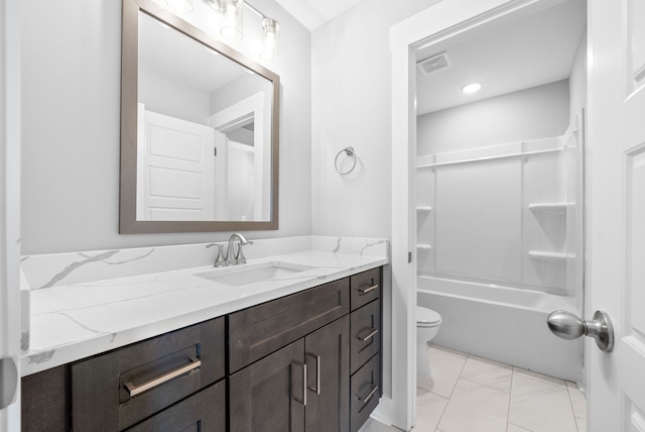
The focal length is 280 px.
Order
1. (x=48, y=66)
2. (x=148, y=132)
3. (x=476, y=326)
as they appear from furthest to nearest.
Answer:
1. (x=476, y=326)
2. (x=148, y=132)
3. (x=48, y=66)

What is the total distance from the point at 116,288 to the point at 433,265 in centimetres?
287

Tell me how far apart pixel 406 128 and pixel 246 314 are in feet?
3.99

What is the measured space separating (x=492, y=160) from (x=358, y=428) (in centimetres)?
256

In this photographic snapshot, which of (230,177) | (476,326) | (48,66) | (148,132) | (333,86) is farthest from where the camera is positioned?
(476,326)

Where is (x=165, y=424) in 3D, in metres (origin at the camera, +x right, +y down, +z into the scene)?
(-0.36, 0.48, 0.65)

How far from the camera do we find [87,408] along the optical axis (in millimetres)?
540

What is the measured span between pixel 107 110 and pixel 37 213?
0.43m

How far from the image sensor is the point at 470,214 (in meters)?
2.85

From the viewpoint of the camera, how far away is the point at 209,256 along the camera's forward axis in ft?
4.41

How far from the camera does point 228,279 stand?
1.30 m

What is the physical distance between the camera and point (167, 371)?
0.65m

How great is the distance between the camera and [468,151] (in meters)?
2.84

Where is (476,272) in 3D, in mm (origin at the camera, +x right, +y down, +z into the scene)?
(1530, 557, 2787)

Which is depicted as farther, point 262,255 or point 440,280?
point 440,280

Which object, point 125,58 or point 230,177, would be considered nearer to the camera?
point 125,58

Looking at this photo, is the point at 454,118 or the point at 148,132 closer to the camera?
the point at 148,132

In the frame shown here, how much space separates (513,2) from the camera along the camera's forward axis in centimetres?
122

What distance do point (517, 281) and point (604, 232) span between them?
7.84ft

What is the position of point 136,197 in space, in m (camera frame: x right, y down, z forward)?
(-0.74, -0.07, 1.11)

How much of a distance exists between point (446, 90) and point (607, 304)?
256cm

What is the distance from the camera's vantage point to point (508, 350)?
2127mm

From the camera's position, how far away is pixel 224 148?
4.71 feet
